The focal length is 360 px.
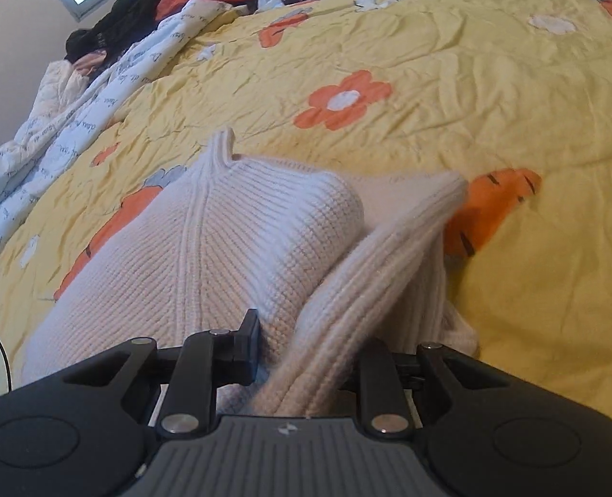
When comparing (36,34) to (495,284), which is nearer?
(495,284)

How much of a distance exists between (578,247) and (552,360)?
0.067 metres

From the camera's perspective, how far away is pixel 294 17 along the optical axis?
0.564 metres

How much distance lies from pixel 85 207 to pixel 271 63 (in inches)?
13.76

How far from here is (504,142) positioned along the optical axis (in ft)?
0.730

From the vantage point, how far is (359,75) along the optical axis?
352mm

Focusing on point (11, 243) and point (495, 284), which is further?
point (11, 243)

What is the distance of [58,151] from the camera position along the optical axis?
634 millimetres

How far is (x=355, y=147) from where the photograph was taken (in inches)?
11.29

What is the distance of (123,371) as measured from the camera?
0.230 ft

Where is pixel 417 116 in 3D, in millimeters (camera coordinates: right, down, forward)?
(95, -110, 277)

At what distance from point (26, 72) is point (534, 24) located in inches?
92.93

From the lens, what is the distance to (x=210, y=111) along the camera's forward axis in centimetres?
45.5

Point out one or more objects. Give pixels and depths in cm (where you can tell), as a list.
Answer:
- cream ribbed knit sweater (213, 250)
- yellow flower-and-carrot bedspread (506, 116): 23.4 cm
- bed (482, 106): 25.1 cm

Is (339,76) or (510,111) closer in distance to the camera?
(510,111)

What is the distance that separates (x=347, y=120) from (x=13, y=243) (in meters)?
0.673

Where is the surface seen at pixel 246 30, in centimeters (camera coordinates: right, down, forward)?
(-11.9, -45.4, 63.9)

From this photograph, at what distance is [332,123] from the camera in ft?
1.047
